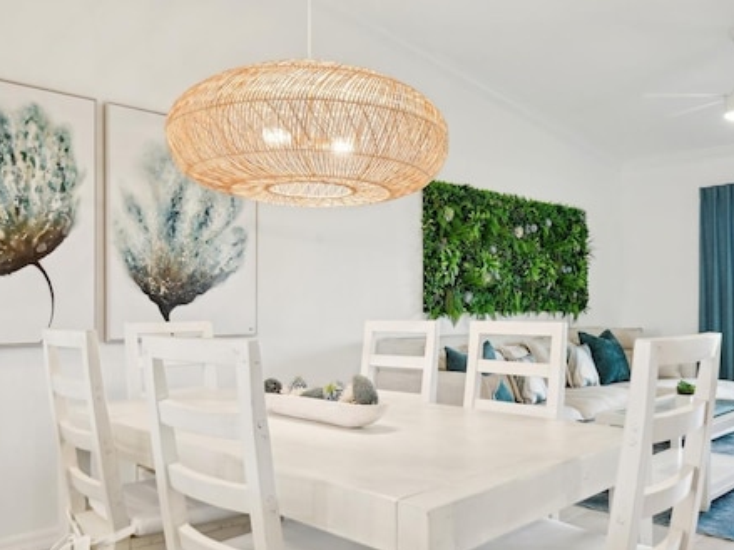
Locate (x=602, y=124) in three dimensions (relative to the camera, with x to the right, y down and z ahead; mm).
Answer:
(2190, -1392, 6040)

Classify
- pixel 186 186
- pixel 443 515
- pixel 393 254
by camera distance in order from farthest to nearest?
pixel 393 254
pixel 186 186
pixel 443 515

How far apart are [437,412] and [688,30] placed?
10.8 feet

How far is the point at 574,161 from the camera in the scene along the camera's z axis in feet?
21.1

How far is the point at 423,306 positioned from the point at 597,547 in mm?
3194

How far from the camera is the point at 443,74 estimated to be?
15.9 ft

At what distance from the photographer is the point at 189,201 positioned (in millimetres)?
3387

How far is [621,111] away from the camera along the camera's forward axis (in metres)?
5.67

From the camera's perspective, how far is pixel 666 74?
15.8 ft

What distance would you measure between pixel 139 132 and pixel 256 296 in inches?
41.5

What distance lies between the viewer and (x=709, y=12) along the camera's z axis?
3877mm

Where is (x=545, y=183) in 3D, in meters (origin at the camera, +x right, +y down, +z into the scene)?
(1.65, -0.85, 5.99)

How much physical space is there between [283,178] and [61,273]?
1.41 meters

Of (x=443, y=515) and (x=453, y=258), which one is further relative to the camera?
(x=453, y=258)

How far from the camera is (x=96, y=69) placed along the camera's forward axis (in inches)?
121

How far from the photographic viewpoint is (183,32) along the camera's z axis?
3.41 m

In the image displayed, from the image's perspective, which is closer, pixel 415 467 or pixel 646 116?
pixel 415 467

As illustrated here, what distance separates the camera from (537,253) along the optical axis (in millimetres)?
5787

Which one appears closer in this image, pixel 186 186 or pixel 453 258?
pixel 186 186

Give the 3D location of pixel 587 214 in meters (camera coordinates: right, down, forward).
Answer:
(2.24, -0.61, 6.58)

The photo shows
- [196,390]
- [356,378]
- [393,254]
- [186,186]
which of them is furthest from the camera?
[393,254]

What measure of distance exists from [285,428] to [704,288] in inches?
230

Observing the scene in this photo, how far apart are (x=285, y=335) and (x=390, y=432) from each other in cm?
201
